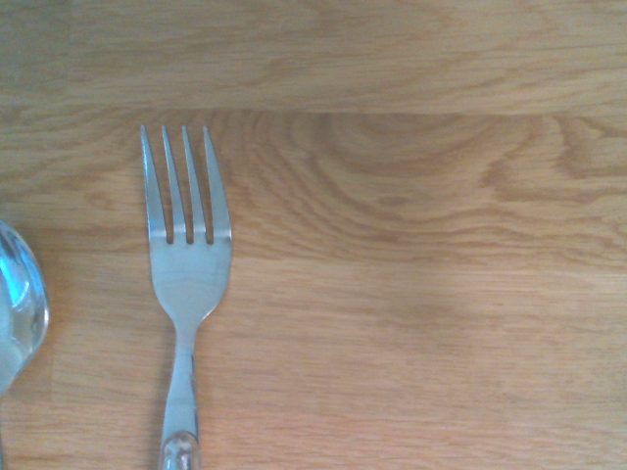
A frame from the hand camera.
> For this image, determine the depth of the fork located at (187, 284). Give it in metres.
About 0.199 m.
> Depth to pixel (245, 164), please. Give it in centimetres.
Around 20.3 cm.
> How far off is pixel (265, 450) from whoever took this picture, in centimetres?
19.9 cm or so.
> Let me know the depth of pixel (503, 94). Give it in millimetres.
About 201 mm from the camera.
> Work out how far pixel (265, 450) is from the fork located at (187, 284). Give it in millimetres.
~61 mm
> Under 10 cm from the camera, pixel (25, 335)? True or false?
False
